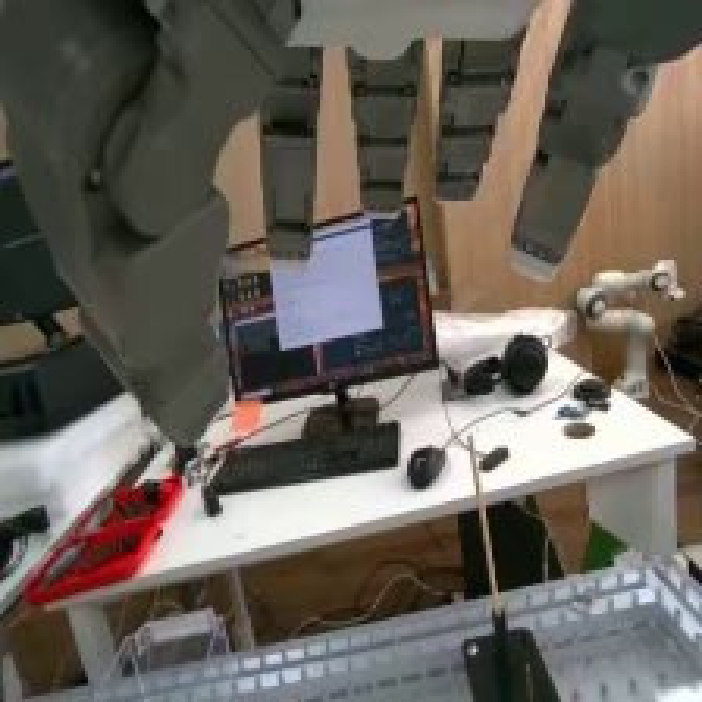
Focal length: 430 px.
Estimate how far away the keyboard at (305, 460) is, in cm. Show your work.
Physical size ≈ 42.5 cm
Endpoints: (219, 475), (398, 444)
Apparent size = √((398 − 219)² + (475 − 444)²) = 182 px
Distance from the camera = focal length × physical size / apparent size = 430 × 42.5 / 182 = 100.4 cm
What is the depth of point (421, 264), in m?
1.03
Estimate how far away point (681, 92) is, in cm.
238.8
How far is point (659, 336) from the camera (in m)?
2.67
